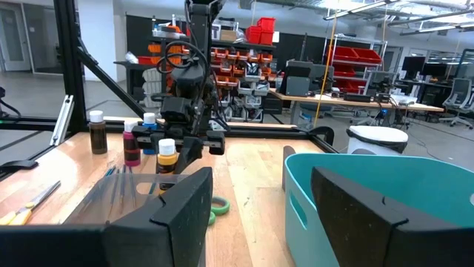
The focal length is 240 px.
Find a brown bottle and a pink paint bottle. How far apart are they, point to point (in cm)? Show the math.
Brown bottle: at (96, 114), depth ≈ 54.3 cm
Pink paint bottle: at (130, 144), depth ≈ 49.6 cm
Offset across the image ≈ 12.0 cm
Depth offset = 54.3 − 49.6 = 4.7 cm
Straight-line distance = √(offset across the image² + depth offset²) = √(12.0² + 4.7²) = 12.9 cm
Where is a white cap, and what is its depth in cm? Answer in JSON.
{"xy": [165, 143], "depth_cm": 41.9}
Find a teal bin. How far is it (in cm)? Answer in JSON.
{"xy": [425, 182], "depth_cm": 36.8}
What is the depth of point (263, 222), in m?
0.378
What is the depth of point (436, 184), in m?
0.361
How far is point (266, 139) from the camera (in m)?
0.781
